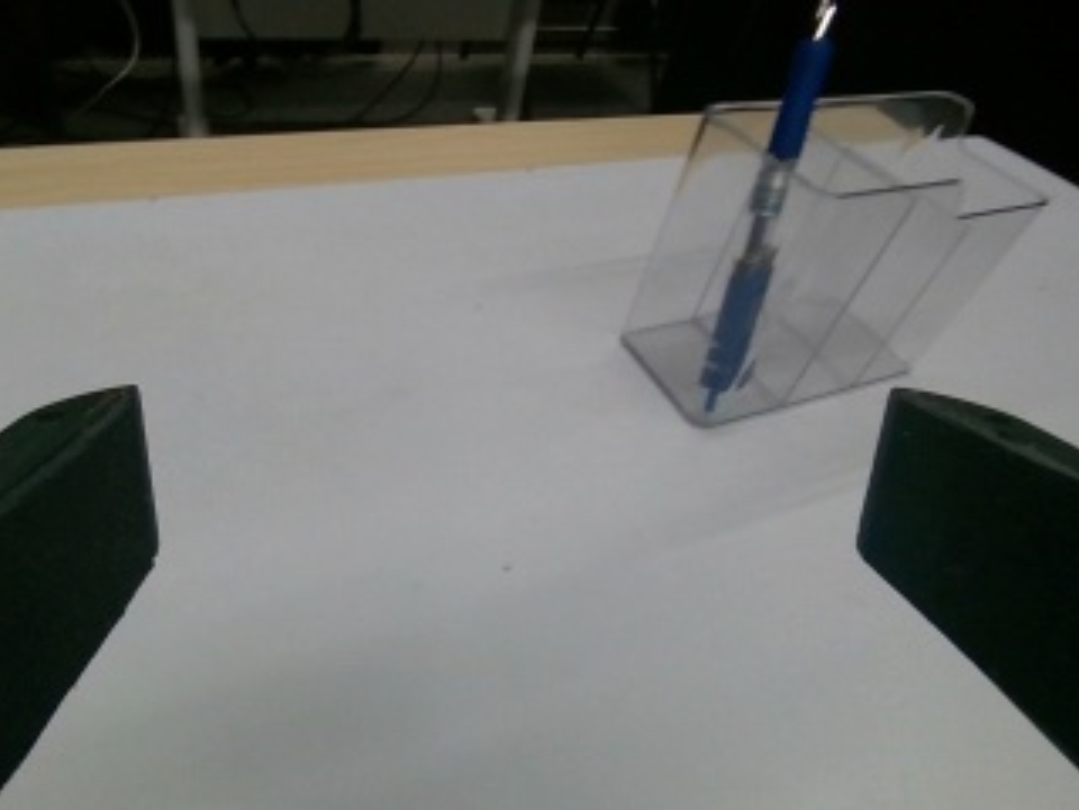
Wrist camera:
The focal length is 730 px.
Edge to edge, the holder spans 161 mm.
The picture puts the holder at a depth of 230 mm.
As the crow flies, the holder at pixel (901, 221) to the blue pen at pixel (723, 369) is 72 mm.
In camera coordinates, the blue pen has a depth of 264 mm.
